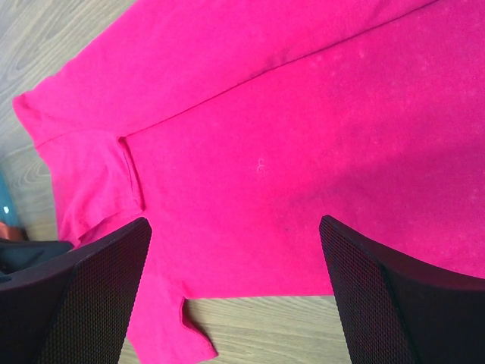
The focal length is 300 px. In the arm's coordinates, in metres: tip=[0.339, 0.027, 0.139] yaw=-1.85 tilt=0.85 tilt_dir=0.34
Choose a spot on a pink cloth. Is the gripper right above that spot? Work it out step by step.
Pink cloth: pixel (231, 121)
Going straight down, the gripper lands at: (317, 180)
Error right in the picture: about -0.083 m
Error up in the picture: about 0.047 m
Picture right, in the arm's axes = (cos(yaw), sin(yaw)) = (cos(-1.85), sin(-1.85)) = (-0.276, -0.961)
Picture up, in the arm's axes = (-sin(yaw), cos(yaw)) = (0.961, -0.276)
Move = error right * picture right + error up * picture up = -0.083 * (-0.276, -0.961) + 0.047 * (0.961, -0.276) = (0.068, 0.067) m
Goal = tip + move = (0.339, 0.027) + (0.068, 0.067) = (0.407, 0.094) m
Length of the move = sqrt(0.068^2 + 0.067^2) = 0.095 m
Lined up (within 0.02 m)? 0.095 >= 0.02, so no
